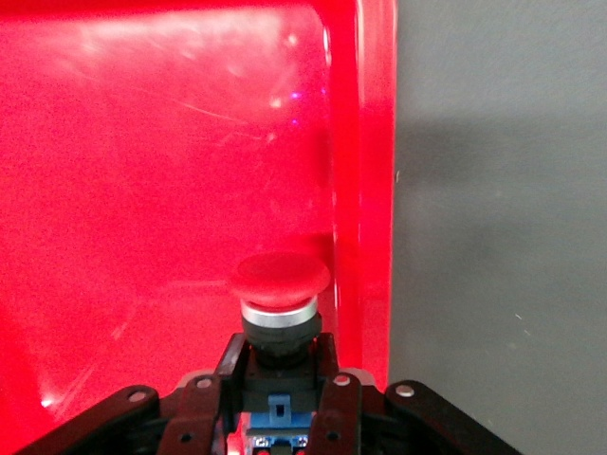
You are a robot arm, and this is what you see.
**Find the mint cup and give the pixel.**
can't see any mint cup

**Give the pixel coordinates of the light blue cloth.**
no light blue cloth visible

**Point to the red-capped button.**
(279, 313)

**What's the distance from my viewpoint to the point at (360, 92)? (Unit: metres) Number only.**
0.146

